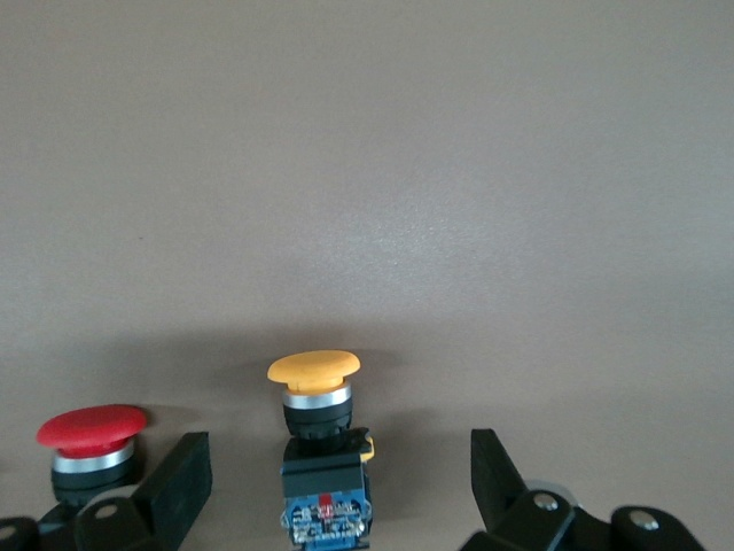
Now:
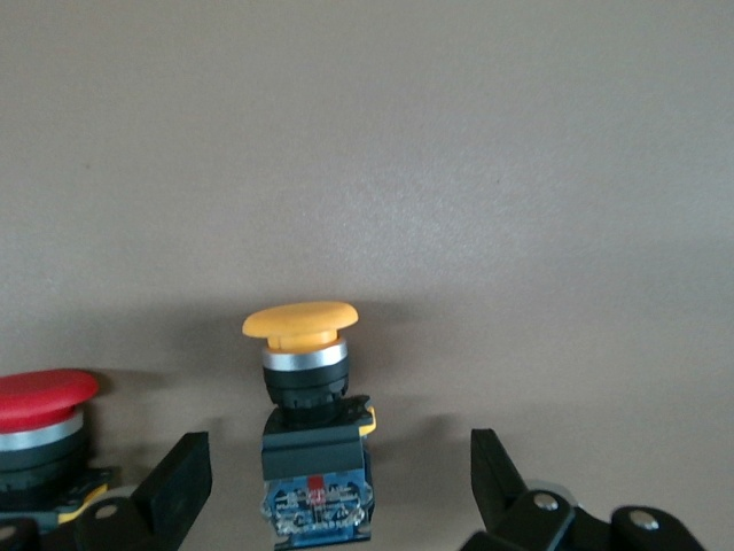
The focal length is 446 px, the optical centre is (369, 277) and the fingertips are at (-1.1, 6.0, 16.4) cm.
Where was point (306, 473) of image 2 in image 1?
[318, 492]
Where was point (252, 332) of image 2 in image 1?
[276, 378]
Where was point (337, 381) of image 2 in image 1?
[343, 417]
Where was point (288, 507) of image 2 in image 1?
[303, 520]
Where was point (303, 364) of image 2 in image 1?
[316, 404]
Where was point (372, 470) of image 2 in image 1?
[371, 489]
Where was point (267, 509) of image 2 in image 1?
[286, 521]
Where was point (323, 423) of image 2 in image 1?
[332, 451]
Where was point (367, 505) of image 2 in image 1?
[367, 519]
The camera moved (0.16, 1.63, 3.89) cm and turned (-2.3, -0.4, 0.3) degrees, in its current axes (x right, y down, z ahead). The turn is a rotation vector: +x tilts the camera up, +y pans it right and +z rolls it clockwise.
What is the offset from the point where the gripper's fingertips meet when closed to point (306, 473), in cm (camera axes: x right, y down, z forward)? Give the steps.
In image 1: (318, 492)
Lens distortion: small
With the camera's turn undone = (318, 492) rotated by (2.3, 0.4, -0.3) degrees = (323, 470)
Shift in x = 323 - 306 = 17 px
Pixels from centre = 323 - 369 = -46 px
Depth = (focal length * move right - pixels from centre * move ahead) / shift = (446 * 0.16 - (-46) * 3.89) / 17 = (71.36 - (-178.94)) / 17 = 250.3 / 17 = 14.7 cm
Right of the camera = (x - centre x) * depth / focal length = (306 - 369) * 14.7 / 446 = -2.1 cm
Down from the camera = (y - centre y) * depth / focal length = (473 - 277) * 14.7 / 446 = 6.5 cm
From the fingertips = (right, down, depth) - fingertips = (-2.1, 6.5, 14.7) - (-1.1, 6.0, 16.4) = (-1.0, 0.5, -1.7) cm
Is that point where the fingertips would close? yes
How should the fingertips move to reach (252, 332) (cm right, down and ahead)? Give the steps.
In image 1: (276, 378)
Lens distortion: small
With the camera's turn undone = (276, 378) rotated by (2.3, 0.4, -0.3) degrees = (280, 360)
Shift in x = 280 - 252 = 28 px
Pixels from centre = 280 - 369 = -89 px
Depth = (focal length * move right - pixels from centre * move ahead) / shift = (446 * 0.16 - (-89) * 3.89) / 28 = (71.36 - (-346.21)) / 28 = 417.57 / 28 = 14.9 cm
Right of the camera = (x - centre x) * depth / focal length = (252 - 369) * 14.9 / 446 = -3.9 cm
Down from the camera = (y - centre y) * depth / focal length = (332 - 277) * 14.9 / 446 = 1.8 cm
From the fingertips = (right, down, depth) - fingertips = (-3.9, 1.8, 14.9) - (-1.1, 6.0, 16.4) = (-2.8, -4.2, -1.5) cm
Is that point where the fingertips would close? no
